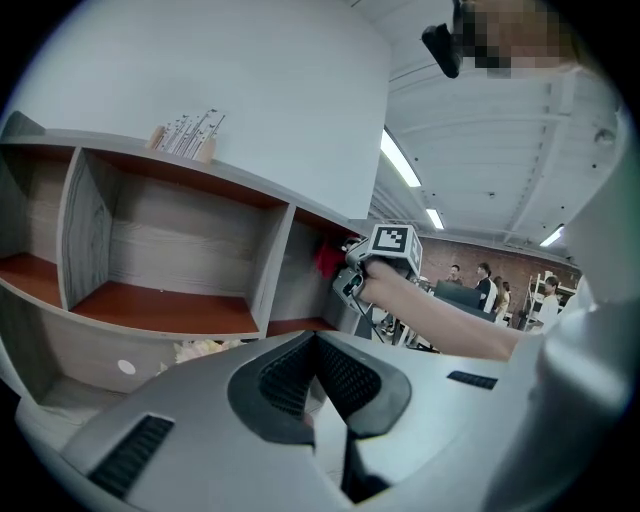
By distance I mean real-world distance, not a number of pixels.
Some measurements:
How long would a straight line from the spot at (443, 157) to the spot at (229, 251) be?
279.9 centimeters

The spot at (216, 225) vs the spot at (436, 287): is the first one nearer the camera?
yes

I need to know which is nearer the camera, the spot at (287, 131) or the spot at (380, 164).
the spot at (287, 131)

